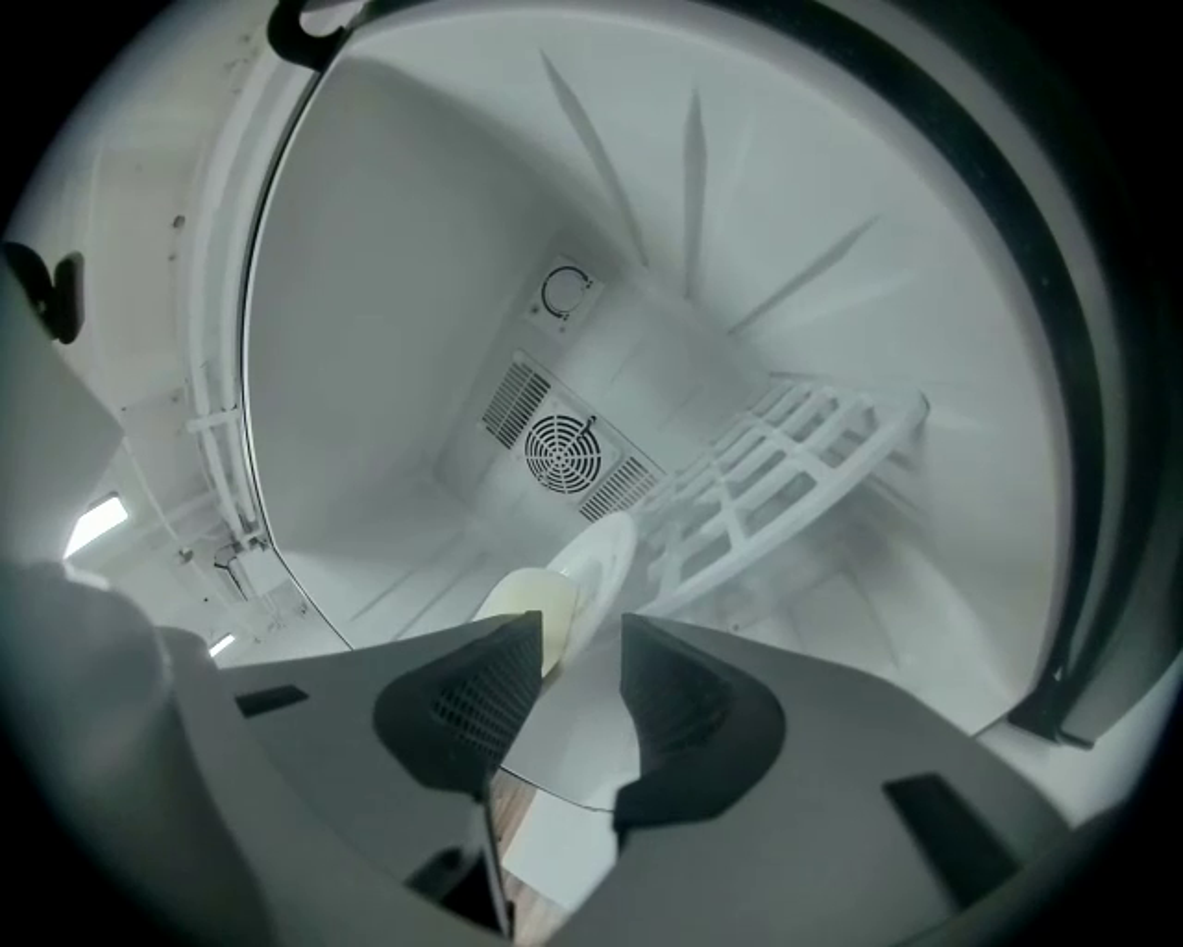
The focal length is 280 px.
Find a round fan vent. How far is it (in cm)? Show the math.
Pixel: (555, 450)
Edge pixels: (563, 415), (563, 494)
Size in the image = 494 - 415 = 79 px
Real size ≈ 8.0 cm
Distance from the camera = focal length * real size / size in the image = 280 * 8.0 / 79 = 28.4 cm
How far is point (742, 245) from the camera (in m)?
0.066
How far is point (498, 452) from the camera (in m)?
0.302
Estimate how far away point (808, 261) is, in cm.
4.9
